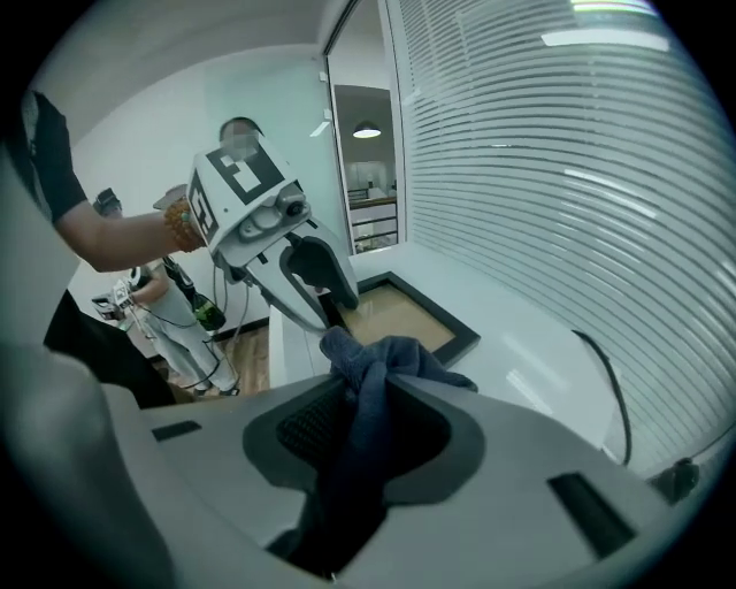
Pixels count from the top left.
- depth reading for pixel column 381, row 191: 296.0 centimetres
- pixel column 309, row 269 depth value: 22.2 centimetres
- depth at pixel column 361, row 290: 23.1 centimetres
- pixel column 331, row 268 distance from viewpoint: 19.6 centimetres
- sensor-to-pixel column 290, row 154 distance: 104.9 centimetres
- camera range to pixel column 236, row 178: 10.2 centimetres
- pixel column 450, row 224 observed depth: 50.0 centimetres
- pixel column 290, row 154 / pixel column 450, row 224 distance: 130.9 centimetres
